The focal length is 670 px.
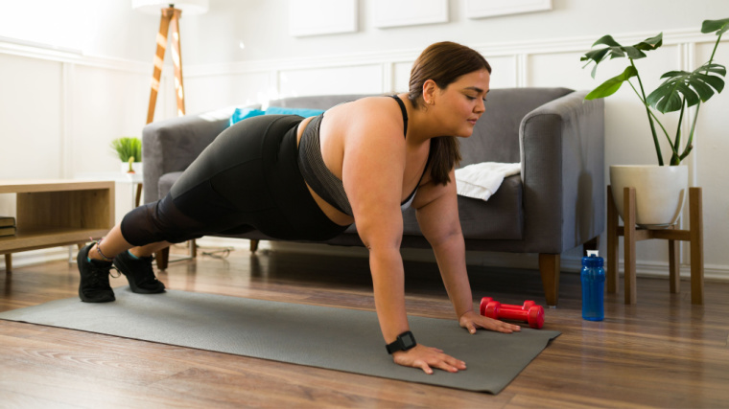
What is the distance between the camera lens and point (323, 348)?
5.65ft

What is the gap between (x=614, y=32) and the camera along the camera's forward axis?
298cm

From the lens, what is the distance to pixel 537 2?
3.09 m

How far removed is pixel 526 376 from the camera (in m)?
1.49

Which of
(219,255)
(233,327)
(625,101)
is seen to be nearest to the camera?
(233,327)

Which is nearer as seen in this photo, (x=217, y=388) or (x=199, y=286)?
(x=217, y=388)

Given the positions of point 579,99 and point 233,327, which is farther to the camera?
point 579,99

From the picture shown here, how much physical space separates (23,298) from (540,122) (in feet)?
6.41

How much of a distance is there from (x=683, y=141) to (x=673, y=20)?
20.5 inches

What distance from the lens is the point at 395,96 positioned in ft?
5.62

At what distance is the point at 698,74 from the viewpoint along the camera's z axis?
2.30m

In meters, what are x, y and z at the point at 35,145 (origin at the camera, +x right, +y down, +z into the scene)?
(-1.65, -0.30, 3.35)

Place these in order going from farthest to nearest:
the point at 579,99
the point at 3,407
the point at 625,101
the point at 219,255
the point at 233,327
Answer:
the point at 219,255 → the point at 625,101 → the point at 579,99 → the point at 233,327 → the point at 3,407

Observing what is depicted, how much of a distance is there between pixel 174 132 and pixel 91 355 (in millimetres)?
1499

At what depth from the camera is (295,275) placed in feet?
9.76

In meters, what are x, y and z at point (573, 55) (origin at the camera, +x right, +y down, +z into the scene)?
(0.96, -0.69, 3.06)

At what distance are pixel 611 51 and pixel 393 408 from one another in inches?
66.0

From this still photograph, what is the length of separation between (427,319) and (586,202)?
93 cm

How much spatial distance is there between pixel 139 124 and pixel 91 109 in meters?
0.38

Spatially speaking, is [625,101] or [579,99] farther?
[625,101]

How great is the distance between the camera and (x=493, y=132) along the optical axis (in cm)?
297

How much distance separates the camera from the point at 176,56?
3.73 meters

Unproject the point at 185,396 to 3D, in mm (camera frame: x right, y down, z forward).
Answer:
(-368, 394, 1368)
